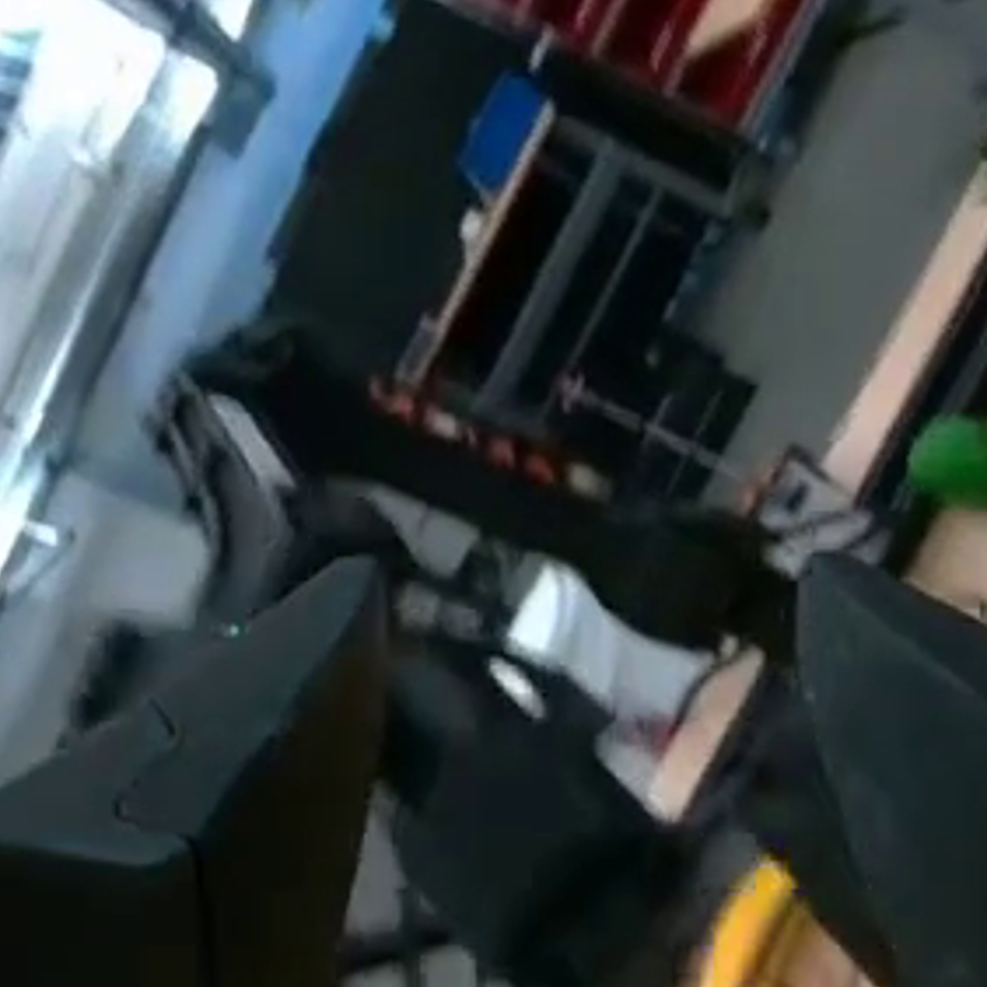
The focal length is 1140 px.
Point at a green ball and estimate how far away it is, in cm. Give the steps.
Location: (960, 467)
Opposite edges: (962, 418), (962, 505)
Size in the image = 505 - 418 = 87 px
Real size ~ 4.8 cm
Distance = focal length * real size / size in the image = 1140 * 4.8 / 87 = 62.9 cm
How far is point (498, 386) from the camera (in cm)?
426.5
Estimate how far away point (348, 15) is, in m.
4.58
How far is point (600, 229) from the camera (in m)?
4.29
